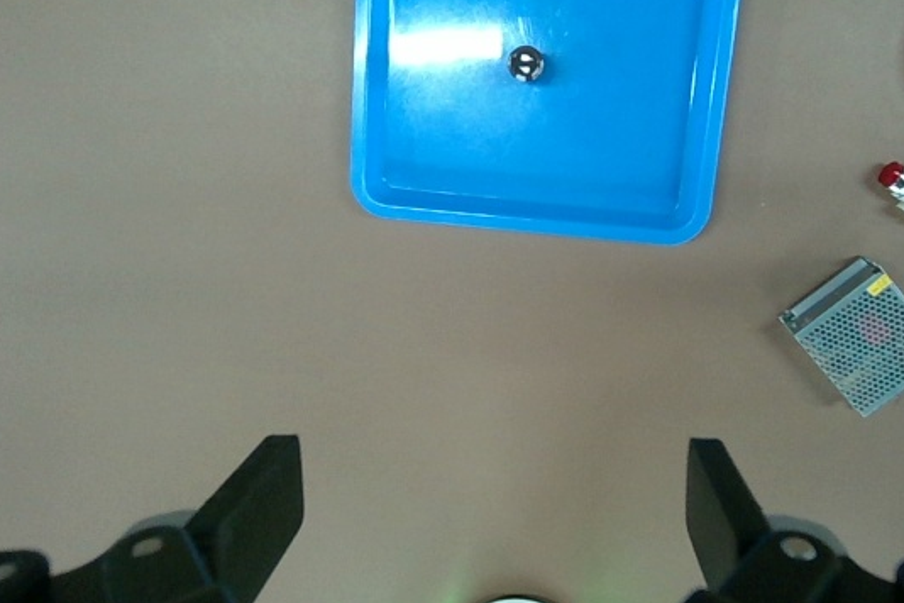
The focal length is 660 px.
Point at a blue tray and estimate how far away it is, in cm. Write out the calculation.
Location: (447, 119)
Endpoints: (353, 66), (726, 96)
Size in the image = √((726 - 353)² + (96 - 66)²) = 374 px
Real size ≈ 33.5 cm
Distance from the camera = focal length · real size / size in the image = 660 · 33.5 / 374 = 59.1 cm
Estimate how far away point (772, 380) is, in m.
0.65
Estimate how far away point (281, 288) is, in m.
0.66
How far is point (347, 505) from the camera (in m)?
0.70
